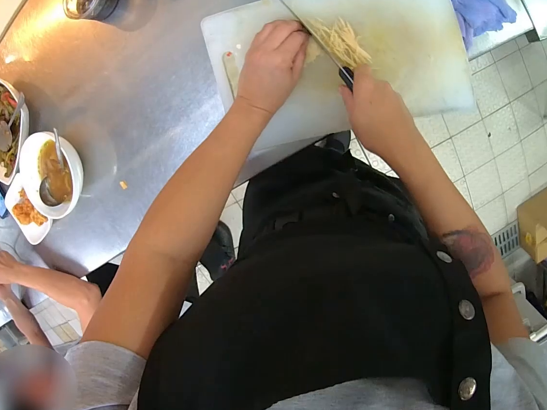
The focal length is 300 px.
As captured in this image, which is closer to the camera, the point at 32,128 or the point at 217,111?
the point at 217,111

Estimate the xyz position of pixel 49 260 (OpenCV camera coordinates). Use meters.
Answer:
(-0.560, 0.145, 0.587)

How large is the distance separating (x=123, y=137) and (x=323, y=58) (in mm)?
343

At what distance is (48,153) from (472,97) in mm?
742

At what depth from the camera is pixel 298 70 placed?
352 mm

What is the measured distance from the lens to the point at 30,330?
689mm

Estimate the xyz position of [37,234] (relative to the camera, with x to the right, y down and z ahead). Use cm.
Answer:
(-53.6, 7.1, 52.1)

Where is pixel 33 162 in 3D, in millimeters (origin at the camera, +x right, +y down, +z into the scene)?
(-483, -86, 455)

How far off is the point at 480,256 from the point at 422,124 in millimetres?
1056

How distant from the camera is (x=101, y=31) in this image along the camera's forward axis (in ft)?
1.259

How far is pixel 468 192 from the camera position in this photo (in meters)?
1.194

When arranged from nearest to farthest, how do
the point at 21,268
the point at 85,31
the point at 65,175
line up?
the point at 85,31 < the point at 65,175 < the point at 21,268

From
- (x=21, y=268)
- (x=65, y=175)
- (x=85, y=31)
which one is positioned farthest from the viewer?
(x=21, y=268)

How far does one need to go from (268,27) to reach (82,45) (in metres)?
0.349

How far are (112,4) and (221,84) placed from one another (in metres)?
0.249

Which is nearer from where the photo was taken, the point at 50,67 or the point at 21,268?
the point at 50,67

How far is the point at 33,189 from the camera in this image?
0.459 meters

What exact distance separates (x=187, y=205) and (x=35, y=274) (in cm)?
61.7

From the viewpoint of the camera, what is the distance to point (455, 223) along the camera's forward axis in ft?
0.878

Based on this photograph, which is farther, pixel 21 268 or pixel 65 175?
pixel 21 268

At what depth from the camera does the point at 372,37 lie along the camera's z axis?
0.339 m

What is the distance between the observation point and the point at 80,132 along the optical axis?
1.499ft

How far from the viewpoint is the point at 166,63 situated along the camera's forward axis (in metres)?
0.397
